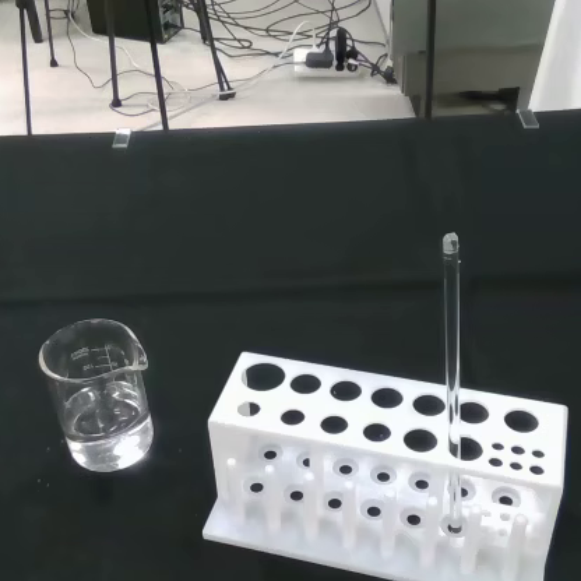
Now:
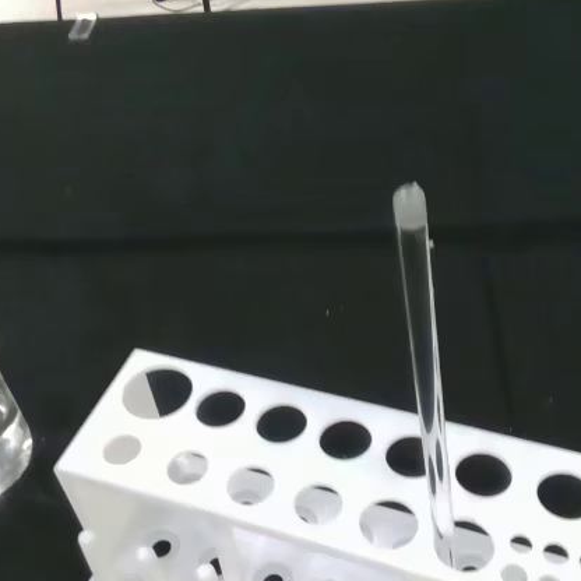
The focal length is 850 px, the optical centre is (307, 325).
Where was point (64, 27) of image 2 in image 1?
[108, 139]
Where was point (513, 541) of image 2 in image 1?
[493, 445]
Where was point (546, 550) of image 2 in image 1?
[512, 449]
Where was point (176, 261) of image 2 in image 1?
[230, 308]
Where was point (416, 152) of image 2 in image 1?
[392, 231]
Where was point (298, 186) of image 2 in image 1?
[310, 255]
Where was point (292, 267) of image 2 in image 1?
[315, 310]
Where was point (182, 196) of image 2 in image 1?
[225, 263]
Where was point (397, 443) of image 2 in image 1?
[418, 398]
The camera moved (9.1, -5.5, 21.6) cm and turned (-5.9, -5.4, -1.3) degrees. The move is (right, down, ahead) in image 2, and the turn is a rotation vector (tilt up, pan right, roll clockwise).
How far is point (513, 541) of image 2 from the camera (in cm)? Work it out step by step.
Match in image 1: (493, 445)
Lens distortion: small
With the camera's turn undone = (493, 445) rotated by (5.9, 5.4, 1.3) degrees = (575, 364)
Shift in y = 364 - 541 = -177 px
Pixels from centre = 364 - 325 = 39 px
Depth = (focal length * move down - pixels from centre * move ahead) / shift = (850 * (-5.5) - 39 * 21.6) / (-177) = (-4675 - 842.4) / (-177) = -5517.4 / (-177) = 31.2 cm
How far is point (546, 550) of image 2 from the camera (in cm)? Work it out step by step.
Match in image 1: (512, 449)
Lens distortion: small
With the camera's turn undone = (512, 449) rotated by (5.9, 5.4, 1.3) degrees = (595, 368)
Shift in y = 368 - 550 = -182 px
Pixels from centre = 368 - 325 = 43 px
Depth = (focal length * move down - pixels from centre * move ahead) / shift = (850 * (-5.5) - 43 * 21.6) / (-182) = (-4675 - 928.8) / (-182) = -5603.8 / (-182) = 30.8 cm
